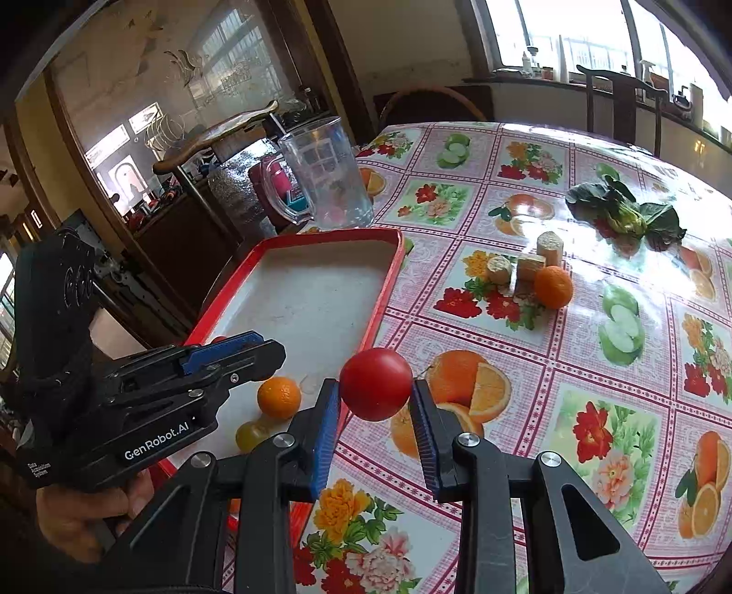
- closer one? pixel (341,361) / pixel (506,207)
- pixel (341,361)
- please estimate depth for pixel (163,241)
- approx. 89.3 centimetres
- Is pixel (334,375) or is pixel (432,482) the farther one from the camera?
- pixel (334,375)
